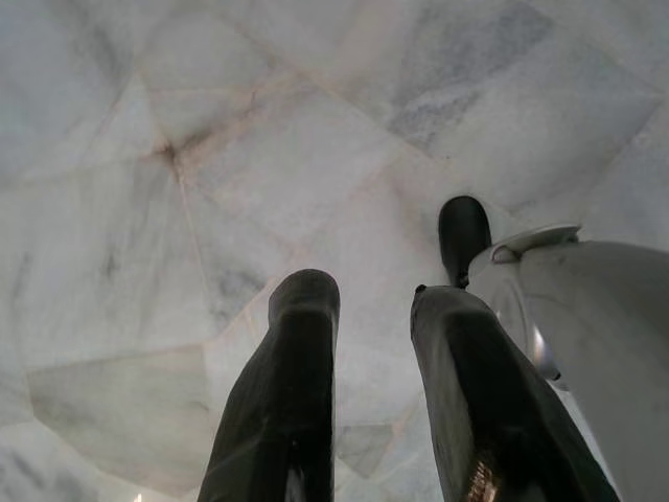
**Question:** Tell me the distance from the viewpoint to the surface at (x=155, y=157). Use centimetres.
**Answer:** 67.8

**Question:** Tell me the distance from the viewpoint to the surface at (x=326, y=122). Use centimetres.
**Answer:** 63.6

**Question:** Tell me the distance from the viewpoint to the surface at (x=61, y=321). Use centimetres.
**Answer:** 73.1

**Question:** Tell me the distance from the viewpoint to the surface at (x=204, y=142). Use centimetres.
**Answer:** 66.5

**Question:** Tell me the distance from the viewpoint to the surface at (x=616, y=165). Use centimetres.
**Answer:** 58.7

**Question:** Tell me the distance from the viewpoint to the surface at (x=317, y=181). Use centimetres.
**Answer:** 64.5

